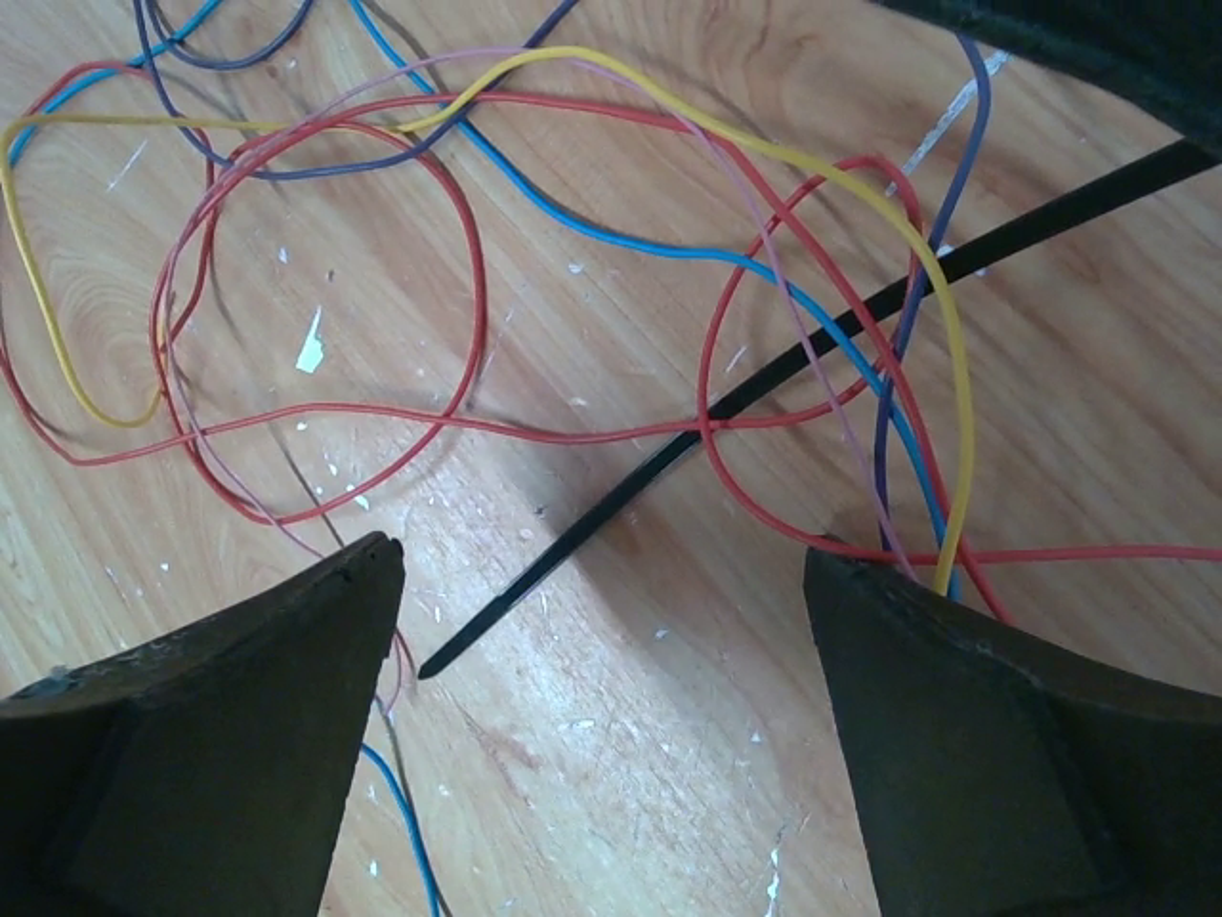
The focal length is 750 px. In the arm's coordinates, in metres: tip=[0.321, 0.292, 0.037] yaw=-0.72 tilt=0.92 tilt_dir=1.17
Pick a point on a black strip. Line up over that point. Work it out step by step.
Black strip: at (1180, 161)
Spot straight below the gripper: (613, 539)
Error right in the image ≈ 0.106 m
Error up in the image ≈ 0.070 m
Image right, in the arm's axes = (cos(yaw), sin(yaw)) = (cos(-0.72), sin(-0.72)) = (0.752, -0.659)
Image up, in the arm's axes = (-sin(yaw), cos(yaw)) = (0.659, 0.752)
Move = error right × image right + error up × image up = 0.106 × (0.752, -0.659) + 0.070 × (0.659, 0.752) = (0.126, -0.017) m
Goal = tip + move = (0.321, 0.292) + (0.126, -0.017) = (0.447, 0.275) m
Length of the move = √(0.126² + (-0.017)²) = 0.127 m
Already lined up (within 0.02 m)? 0.127 ≥ 0.02, so no
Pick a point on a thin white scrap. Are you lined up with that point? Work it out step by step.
Thin white scrap: at (312, 352)
Spot straight below the gripper: (613, 539)
Error right in the image ≈ -0.088 m
Error up in the image ≈ 0.045 m
Image right, in the arm's axes = (cos(yaw), sin(yaw)) = (cos(-0.72), sin(-0.72)) = (0.752, -0.659)
Image up, in the arm's axes = (-sin(yaw), cos(yaw)) = (0.659, 0.752)
Move = error right × image right + error up × image up = -0.088 × (0.752, -0.659) + 0.045 × (0.659, 0.752) = (-0.037, 0.092) m
Goal = tip + move = (0.321, 0.292) + (-0.037, 0.092) = (0.284, 0.384) m
Length of the move = √((-0.037)² + 0.092²) = 0.099 m
Lined up (within 0.02 m)? 0.099 ≥ 0.02, so no
